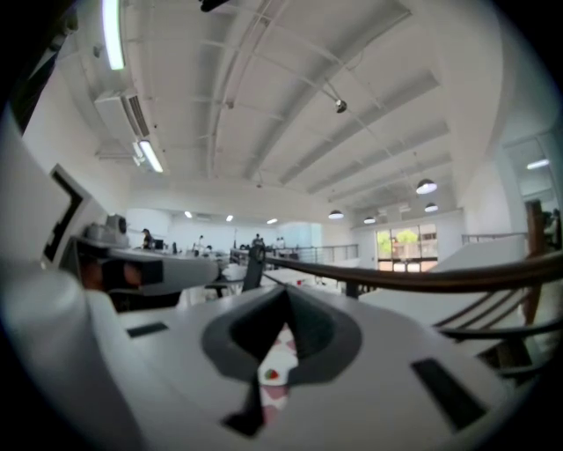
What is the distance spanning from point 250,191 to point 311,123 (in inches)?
121.50

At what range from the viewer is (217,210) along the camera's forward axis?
169.21 inches

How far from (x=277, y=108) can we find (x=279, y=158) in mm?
1733

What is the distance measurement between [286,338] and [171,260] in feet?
2.000

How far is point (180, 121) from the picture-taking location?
6.541ft

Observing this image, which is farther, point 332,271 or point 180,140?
point 180,140

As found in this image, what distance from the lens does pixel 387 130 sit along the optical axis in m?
2.353

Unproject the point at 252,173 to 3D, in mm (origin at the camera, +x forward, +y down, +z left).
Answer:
(4330, -1711, 1125)

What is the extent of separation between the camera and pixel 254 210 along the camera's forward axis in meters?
4.789

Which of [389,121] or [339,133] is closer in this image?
[389,121]

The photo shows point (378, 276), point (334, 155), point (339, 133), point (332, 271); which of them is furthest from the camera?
point (334, 155)

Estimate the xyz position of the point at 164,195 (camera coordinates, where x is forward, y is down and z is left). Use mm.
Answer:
(3567, -913, 4086)

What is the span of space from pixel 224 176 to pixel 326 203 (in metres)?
4.500

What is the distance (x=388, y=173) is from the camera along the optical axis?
153.86 inches

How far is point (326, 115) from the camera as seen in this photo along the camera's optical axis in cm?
237.2

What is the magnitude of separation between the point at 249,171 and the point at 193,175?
6.572ft

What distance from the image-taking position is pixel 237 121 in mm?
2344

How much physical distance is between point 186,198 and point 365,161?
19.928 feet

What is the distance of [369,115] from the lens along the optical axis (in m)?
2.151

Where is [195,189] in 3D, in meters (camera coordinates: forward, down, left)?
(4.015, -1.140, 3.079)

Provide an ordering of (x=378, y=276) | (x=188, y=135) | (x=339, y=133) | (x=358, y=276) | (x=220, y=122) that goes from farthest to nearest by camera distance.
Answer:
(x=339, y=133), (x=188, y=135), (x=220, y=122), (x=358, y=276), (x=378, y=276)

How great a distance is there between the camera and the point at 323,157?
11.925 feet

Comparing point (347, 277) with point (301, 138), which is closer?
point (347, 277)
